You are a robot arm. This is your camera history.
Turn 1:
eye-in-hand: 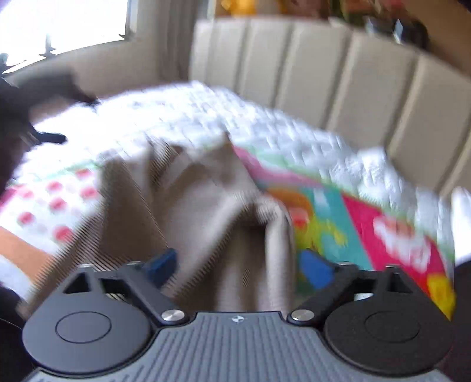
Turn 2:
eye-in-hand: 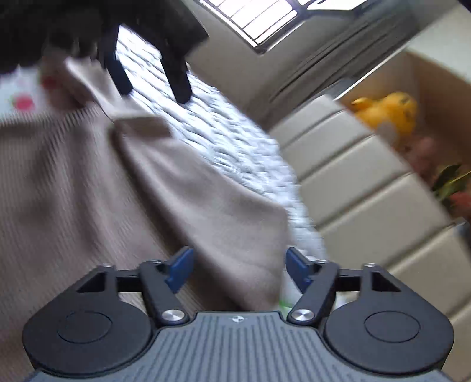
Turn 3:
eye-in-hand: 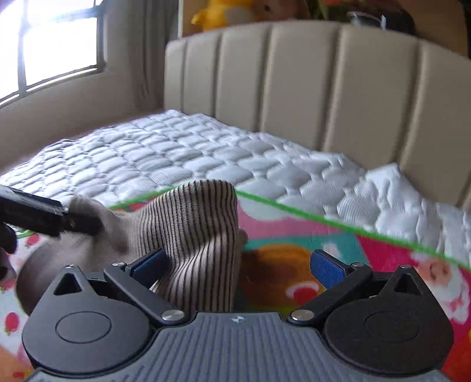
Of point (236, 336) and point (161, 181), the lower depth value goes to point (236, 336).
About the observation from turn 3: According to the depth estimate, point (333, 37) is 36.5cm from the camera.
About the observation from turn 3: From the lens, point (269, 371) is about 3.6cm away.
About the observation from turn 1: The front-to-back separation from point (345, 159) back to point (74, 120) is 9.1cm.
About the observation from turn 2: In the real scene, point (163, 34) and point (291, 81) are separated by 158.3cm, point to point.
